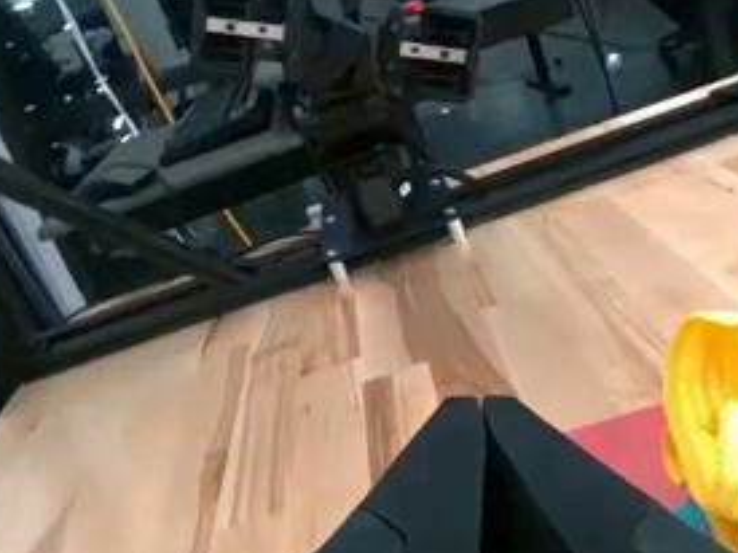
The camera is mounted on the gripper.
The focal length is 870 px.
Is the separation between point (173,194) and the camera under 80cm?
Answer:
No.
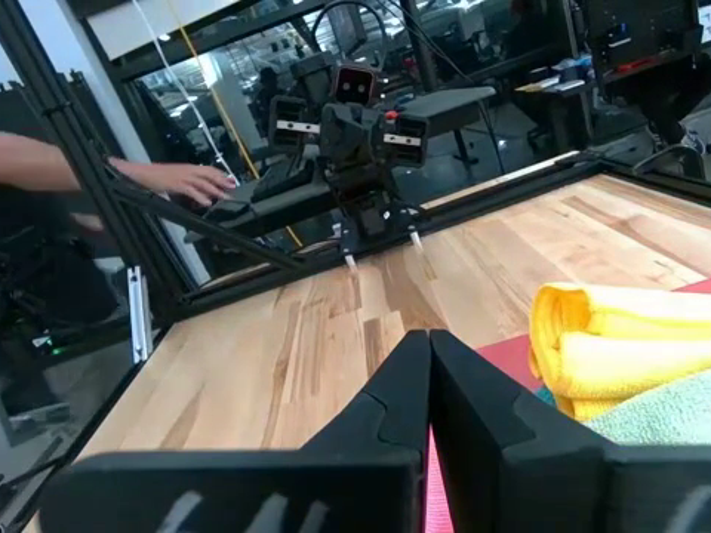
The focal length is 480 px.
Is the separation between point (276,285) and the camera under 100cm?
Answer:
Yes.
